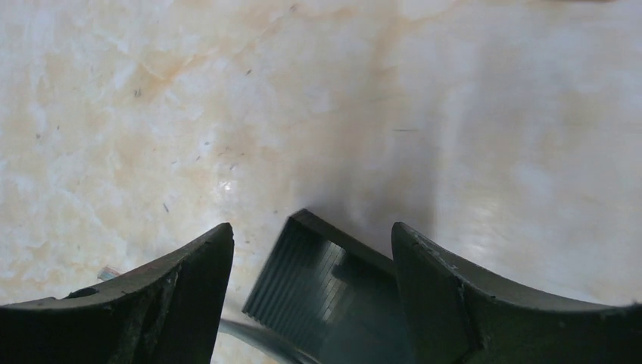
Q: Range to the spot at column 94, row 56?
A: 239 millimeters
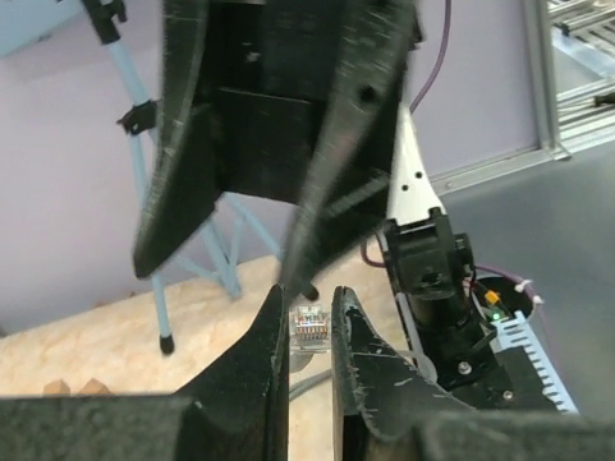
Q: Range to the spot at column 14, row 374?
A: 853 millimeters
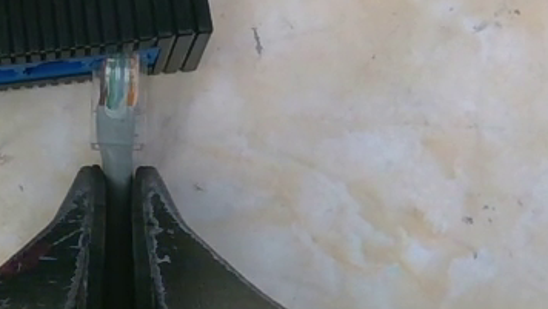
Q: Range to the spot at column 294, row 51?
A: 168 millimeters
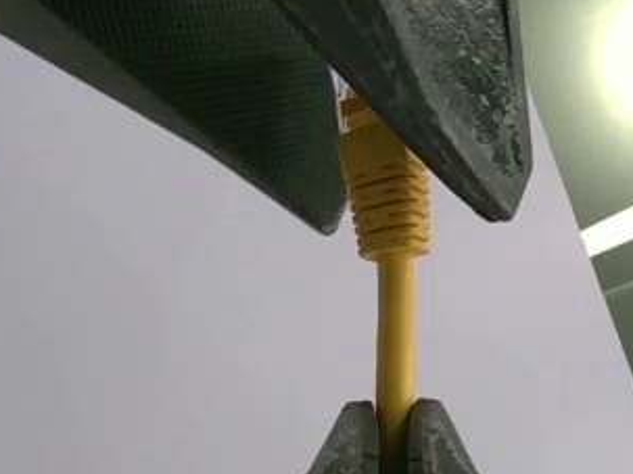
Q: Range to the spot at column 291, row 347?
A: 817 millimeters
